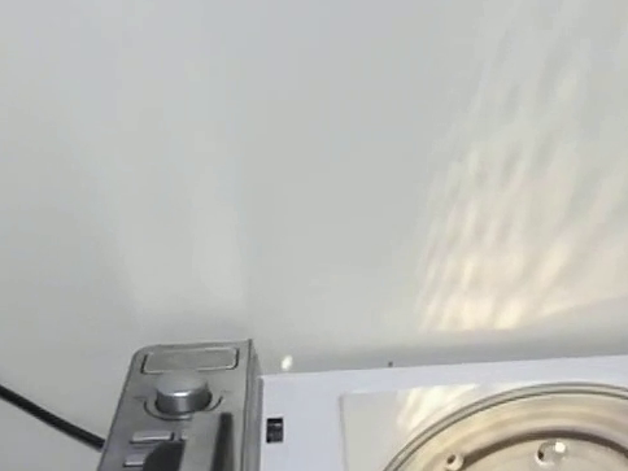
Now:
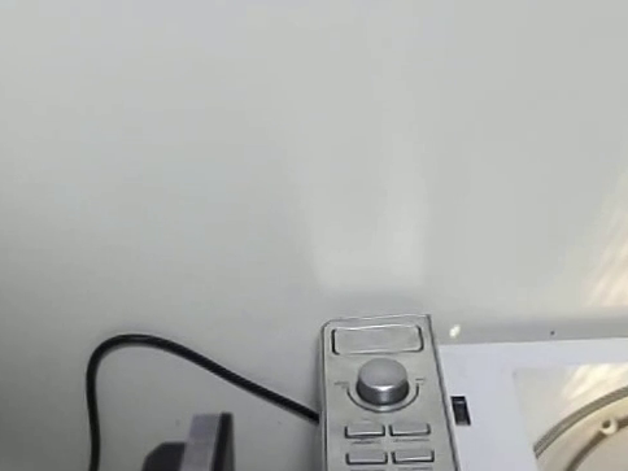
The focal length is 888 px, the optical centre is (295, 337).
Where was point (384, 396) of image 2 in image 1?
[181, 404]
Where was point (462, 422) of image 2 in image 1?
[274, 441]
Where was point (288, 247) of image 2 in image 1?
[97, 266]
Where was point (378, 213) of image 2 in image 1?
[186, 227]
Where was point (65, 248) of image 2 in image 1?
out of view
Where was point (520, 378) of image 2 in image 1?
[348, 403]
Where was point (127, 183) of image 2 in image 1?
out of view
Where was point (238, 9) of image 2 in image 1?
[18, 5]
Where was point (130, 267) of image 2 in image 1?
out of view
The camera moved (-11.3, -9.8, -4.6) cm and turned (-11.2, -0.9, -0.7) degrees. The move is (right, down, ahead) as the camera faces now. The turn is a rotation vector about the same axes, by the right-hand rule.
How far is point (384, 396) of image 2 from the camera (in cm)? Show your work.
Match in image 1: (181, 404)
Lens distortion: small
Corrected for the turn = (181, 404) rotated by (11.2, 0.9, 0.7) degrees = (195, 228)
Shift in x = 195 - 384 = -189 px
Pixels from centre = 195 - 295 = -100 px
Depth = (focal length × move right - pixels from centre × move ahead) / shift = (888 × (-11.3) - (-100) × (-4.6)) / (-189) = (-10034.4 - 460) / (-189) = -10494.4 / (-189) = 55.5 cm
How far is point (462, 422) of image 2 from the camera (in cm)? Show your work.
Match in image 1: (274, 441)
Lens distortion: small
Corrected for the turn = (274, 441) rotated by (11.2, 0.9, 0.7) degrees = (288, 267)
Shift in x = 288 - 462 = -174 px
Pixels from centre = 288 - 295 = -7 px
Depth = (focal length × move right - pixels from centre × move ahead) / shift = (888 × (-11.3) - (-7) × (-4.6)) / (-174) = (-10034.4 - 32.2) / (-174) = -10066.6 / (-174) = 57.9 cm
